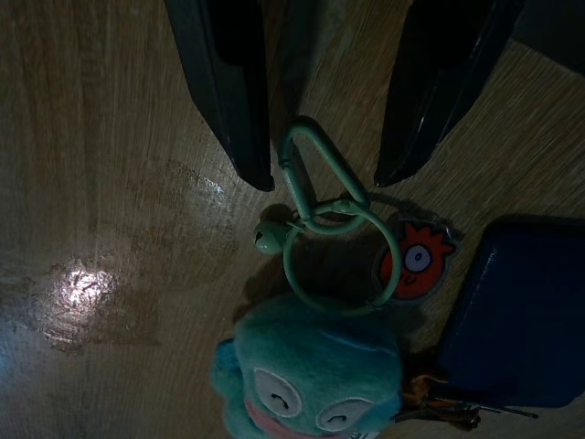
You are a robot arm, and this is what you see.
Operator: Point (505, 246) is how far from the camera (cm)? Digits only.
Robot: 12.3
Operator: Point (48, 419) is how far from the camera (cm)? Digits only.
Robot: 26.1
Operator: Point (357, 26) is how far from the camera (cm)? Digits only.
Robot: 9.2
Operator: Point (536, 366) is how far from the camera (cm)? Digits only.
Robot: 15.7
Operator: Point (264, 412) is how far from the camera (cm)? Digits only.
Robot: 13.6
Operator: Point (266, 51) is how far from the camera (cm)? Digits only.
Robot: 9.7
